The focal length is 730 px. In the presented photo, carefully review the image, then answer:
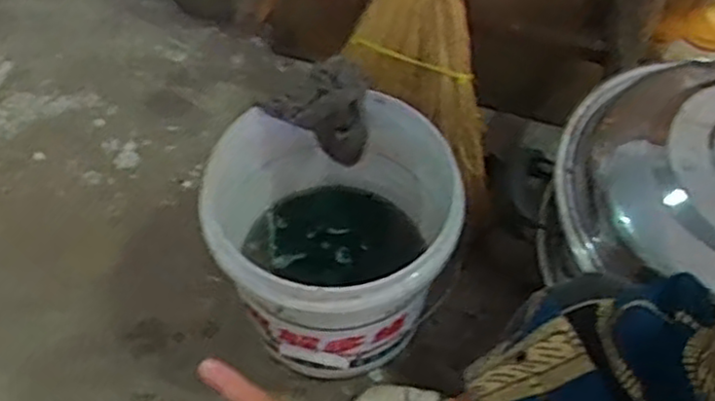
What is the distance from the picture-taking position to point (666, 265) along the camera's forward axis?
2.213 ft

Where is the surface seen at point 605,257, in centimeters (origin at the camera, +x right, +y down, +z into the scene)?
(23.1, 5.3, 68.2)

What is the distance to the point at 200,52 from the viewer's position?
1168 millimetres

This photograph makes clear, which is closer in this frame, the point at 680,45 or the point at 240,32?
the point at 680,45

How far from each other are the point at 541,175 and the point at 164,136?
563mm

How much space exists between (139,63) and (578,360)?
97.7 centimetres

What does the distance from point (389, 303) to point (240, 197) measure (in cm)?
26.9

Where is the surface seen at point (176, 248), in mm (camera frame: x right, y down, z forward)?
(-237, 63, 960)

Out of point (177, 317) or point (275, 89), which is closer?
point (177, 317)

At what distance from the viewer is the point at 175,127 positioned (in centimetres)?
111.5

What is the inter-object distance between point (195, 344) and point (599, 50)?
2.259ft

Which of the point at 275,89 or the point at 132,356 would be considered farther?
the point at 275,89

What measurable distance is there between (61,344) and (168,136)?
1.196 feet

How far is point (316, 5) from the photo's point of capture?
39.21 inches

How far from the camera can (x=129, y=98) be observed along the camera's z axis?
3.790ft

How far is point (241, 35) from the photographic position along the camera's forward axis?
48.76 inches

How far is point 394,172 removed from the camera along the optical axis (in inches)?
35.14

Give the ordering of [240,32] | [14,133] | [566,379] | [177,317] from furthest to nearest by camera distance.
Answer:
1. [240,32]
2. [14,133]
3. [177,317]
4. [566,379]

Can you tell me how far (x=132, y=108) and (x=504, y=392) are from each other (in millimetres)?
934

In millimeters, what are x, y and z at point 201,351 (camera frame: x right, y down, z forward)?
(-192, 186, 900)

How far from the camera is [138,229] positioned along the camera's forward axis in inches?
38.08

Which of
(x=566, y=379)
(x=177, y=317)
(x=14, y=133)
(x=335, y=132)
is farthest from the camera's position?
(x=14, y=133)

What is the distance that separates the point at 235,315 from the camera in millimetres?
913
